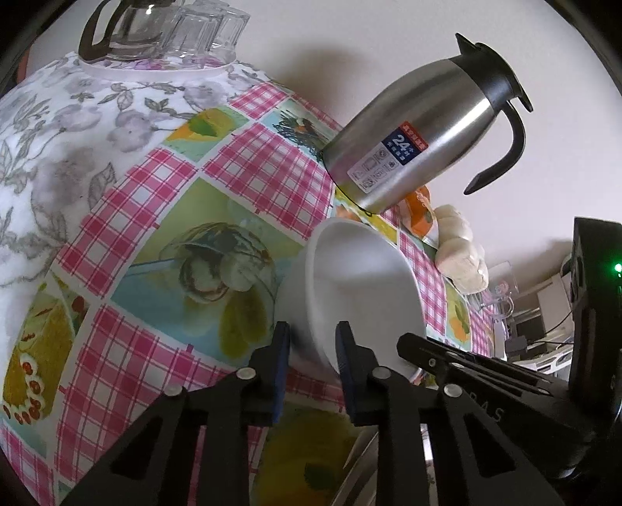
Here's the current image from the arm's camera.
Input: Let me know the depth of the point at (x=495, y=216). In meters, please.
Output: 0.454 m
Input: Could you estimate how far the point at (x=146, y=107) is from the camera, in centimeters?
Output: 15.5 cm
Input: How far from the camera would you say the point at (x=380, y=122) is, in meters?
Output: 0.214 m
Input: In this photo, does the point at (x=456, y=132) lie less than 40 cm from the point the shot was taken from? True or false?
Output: True
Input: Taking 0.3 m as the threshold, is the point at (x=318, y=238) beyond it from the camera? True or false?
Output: False
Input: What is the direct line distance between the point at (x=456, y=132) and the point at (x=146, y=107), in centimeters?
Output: 32.2 cm
